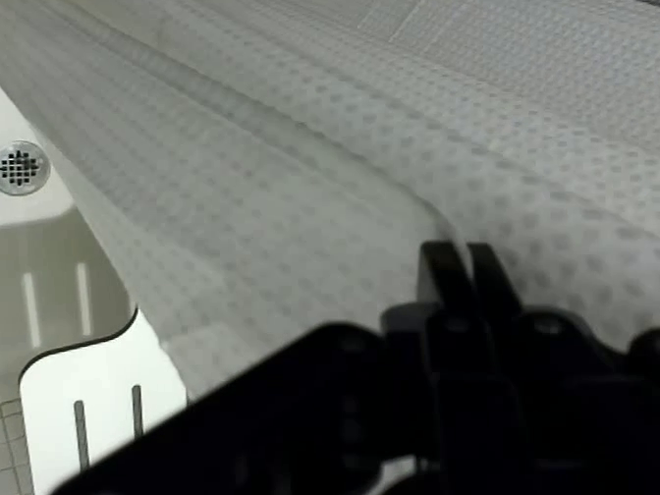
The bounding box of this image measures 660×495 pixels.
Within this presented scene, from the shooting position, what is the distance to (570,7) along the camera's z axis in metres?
0.535

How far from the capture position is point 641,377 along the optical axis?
0.112 metres

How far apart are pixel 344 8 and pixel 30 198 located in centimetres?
99.7

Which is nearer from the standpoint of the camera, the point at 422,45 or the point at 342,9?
the point at 422,45

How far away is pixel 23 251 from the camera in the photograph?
151.0 centimetres

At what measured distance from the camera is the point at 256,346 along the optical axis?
0.194m

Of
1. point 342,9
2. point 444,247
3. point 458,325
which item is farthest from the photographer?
point 342,9

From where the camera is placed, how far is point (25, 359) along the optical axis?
1.609 metres

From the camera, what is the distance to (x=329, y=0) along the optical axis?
0.735 m

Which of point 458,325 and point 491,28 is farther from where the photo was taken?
point 491,28

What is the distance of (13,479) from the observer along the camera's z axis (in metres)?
1.366

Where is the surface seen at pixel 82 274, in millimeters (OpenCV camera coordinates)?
(-549, 59, 1601)

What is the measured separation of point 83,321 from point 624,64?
1428 mm

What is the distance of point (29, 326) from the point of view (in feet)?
5.197

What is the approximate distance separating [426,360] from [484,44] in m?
0.487

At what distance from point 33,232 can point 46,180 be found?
117mm

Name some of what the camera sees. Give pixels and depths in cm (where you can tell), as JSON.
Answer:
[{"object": "curtain", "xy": [291, 147]}, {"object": "slotted white seat", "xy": [99, 393], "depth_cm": 115.5}]

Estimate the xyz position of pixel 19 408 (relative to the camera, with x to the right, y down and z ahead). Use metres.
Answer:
(-0.658, 0.339, 1.545)
